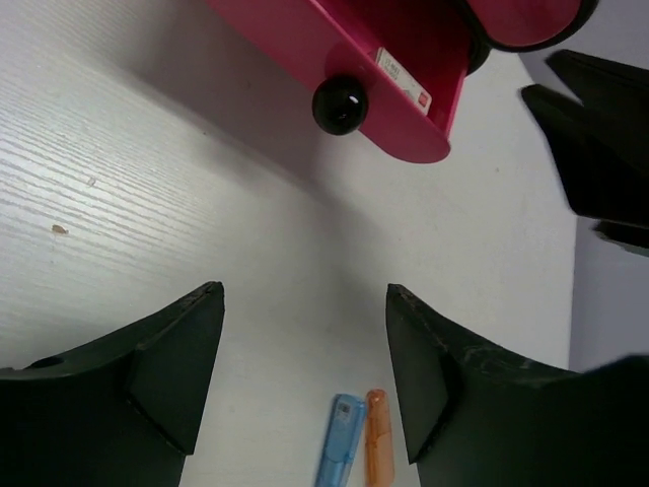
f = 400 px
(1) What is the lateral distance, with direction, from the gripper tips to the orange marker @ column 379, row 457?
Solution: The horizontal offset in the image from the tool tip to the orange marker @ column 379, row 457 is 2.3 inches right.
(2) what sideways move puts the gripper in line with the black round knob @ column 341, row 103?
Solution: Measured left/right from the fingertips, the black round knob @ column 341, row 103 sits 0.7 inches right.
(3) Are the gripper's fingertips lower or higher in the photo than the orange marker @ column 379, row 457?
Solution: In the photo, the gripper's fingertips appear higher than the orange marker @ column 379, row 457.
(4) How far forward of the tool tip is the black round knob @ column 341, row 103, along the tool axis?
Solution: The forward distance from the fingertips along the gripper's axis to the black round knob @ column 341, row 103 is 4.0 inches.
